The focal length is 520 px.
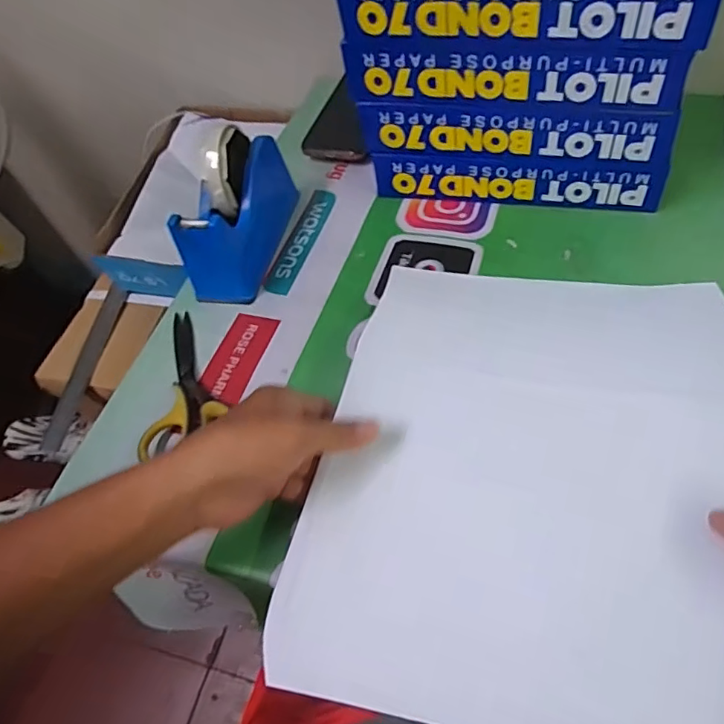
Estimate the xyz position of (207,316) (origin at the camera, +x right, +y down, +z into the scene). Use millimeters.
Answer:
(-141, -42, 507)

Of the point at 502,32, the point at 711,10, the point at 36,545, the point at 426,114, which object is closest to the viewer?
the point at 36,545

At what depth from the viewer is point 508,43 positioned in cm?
40.3

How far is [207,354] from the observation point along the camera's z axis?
0.48m

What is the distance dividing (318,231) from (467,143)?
0.17 m

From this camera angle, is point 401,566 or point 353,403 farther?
point 353,403

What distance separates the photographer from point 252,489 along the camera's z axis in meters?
0.32

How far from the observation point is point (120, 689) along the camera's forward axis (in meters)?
0.94

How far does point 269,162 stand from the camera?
0.52 meters

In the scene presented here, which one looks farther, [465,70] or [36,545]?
[465,70]

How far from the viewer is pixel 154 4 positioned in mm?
1051

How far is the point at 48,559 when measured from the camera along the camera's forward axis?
0.912 ft

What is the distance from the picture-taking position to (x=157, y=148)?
0.79 m

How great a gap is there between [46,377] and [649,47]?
76.4 cm

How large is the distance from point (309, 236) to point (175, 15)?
837 mm

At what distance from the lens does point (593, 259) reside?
467 mm

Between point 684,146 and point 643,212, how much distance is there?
12.7 centimetres

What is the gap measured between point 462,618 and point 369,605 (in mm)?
59

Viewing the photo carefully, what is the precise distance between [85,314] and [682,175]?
761mm

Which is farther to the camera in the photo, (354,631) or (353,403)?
(353,403)

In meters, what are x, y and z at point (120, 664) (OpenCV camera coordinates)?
(-0.413, 0.525, 0.936)

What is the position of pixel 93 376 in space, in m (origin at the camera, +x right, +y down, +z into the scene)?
(-0.339, 0.020, 0.705)

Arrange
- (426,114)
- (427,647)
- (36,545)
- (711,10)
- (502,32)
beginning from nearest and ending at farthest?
(36,545)
(427,647)
(711,10)
(502,32)
(426,114)
